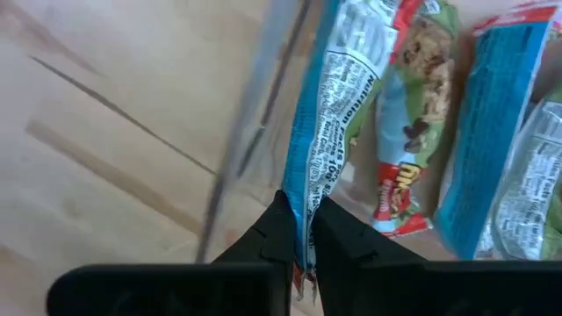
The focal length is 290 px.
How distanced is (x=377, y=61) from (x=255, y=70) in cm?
8.1

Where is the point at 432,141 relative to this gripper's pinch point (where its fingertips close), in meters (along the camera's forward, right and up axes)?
(0.033, 0.066, 0.025)

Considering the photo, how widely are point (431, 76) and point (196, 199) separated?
15.0 centimetres

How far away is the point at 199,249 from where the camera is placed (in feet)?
0.638

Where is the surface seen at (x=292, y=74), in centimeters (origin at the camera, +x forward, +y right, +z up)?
(15.8, 0.7, 4.5)

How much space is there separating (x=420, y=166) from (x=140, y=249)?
0.606 ft

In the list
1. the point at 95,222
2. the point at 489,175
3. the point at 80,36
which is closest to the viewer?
the point at 489,175

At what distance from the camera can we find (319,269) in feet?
0.286

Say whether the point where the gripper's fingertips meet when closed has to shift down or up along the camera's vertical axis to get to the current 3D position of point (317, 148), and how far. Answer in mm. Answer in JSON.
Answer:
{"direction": "up", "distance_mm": 21}

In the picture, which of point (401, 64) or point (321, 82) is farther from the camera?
point (401, 64)

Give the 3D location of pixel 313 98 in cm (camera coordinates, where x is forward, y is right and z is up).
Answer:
(8.9, 1.0, 1.8)

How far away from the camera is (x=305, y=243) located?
85 mm

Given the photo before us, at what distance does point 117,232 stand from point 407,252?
0.632ft

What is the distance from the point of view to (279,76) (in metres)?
0.159

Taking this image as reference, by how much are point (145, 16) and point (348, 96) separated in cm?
12.6

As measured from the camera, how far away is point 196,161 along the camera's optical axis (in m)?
0.176

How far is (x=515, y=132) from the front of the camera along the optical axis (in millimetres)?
128

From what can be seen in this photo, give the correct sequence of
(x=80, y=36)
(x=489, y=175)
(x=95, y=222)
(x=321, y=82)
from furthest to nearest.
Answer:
1. (x=95, y=222)
2. (x=80, y=36)
3. (x=489, y=175)
4. (x=321, y=82)

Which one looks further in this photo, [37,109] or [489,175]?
[37,109]

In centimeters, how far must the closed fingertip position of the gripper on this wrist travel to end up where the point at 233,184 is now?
8.0

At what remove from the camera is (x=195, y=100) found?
0.165m

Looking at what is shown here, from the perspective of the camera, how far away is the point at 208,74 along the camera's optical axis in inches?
6.31

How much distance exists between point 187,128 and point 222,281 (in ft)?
0.480

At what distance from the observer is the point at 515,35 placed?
12.7 cm

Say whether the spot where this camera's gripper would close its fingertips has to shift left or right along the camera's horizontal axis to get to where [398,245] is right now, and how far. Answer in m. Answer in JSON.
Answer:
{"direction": "right", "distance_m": 0.017}

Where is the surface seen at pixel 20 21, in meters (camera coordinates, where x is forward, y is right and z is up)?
(0.157, -0.142, 0.074)

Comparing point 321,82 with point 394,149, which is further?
point 394,149
